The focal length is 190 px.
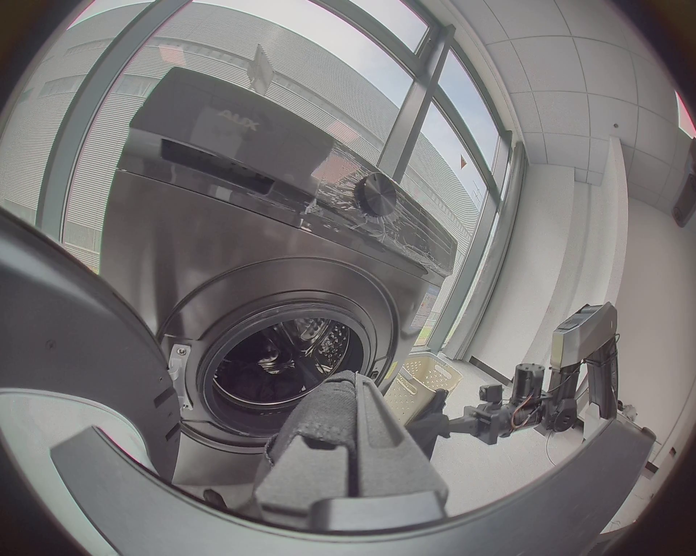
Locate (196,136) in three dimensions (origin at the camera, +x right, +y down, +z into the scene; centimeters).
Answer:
(-13.7, -12.8, 11.5)

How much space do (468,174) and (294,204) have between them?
6.323 ft

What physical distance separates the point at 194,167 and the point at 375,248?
24.3 cm

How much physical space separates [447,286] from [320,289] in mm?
1883

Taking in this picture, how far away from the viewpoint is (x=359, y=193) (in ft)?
0.746

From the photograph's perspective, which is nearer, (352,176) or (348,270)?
(352,176)

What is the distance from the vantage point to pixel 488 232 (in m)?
1.735

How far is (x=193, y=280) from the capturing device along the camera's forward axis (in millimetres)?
166

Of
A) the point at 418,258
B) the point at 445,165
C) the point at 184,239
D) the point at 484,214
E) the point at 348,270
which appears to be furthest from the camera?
the point at 484,214

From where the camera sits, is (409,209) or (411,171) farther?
(411,171)

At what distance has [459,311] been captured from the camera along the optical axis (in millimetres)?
1882

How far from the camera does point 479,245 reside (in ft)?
5.852

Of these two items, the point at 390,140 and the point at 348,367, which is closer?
the point at 348,367

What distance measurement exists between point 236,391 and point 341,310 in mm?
372

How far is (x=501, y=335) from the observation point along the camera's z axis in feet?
5.759

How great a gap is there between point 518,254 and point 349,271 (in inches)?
96.52

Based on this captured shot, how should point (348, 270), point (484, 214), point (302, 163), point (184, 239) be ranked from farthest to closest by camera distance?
1. point (484, 214)
2. point (348, 270)
3. point (302, 163)
4. point (184, 239)

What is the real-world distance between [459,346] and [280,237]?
2.288 meters

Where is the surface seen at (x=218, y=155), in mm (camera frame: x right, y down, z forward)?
(-120, -114, 134)

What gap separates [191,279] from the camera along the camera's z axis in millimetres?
164

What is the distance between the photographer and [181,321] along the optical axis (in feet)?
0.570

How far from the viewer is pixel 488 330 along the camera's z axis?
1870 millimetres

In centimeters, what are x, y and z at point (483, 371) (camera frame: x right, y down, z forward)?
(163.5, 113.2, 181.7)
